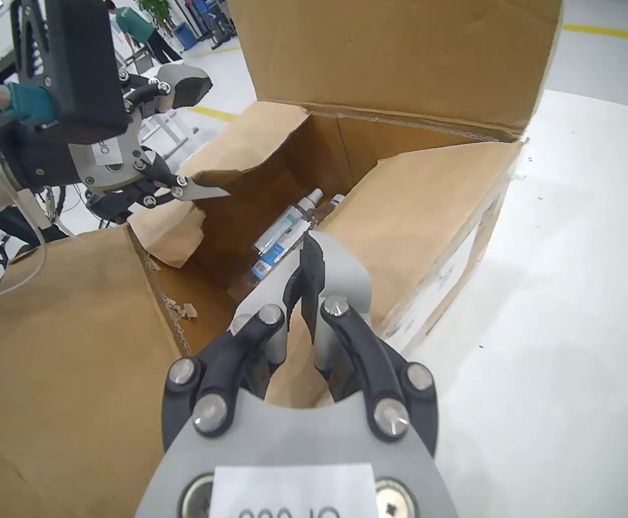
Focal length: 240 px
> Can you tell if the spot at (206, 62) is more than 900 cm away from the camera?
No.
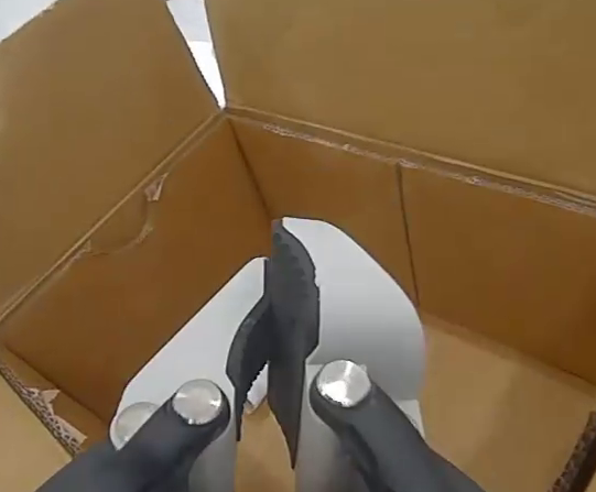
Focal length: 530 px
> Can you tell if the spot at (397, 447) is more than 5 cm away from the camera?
Yes.
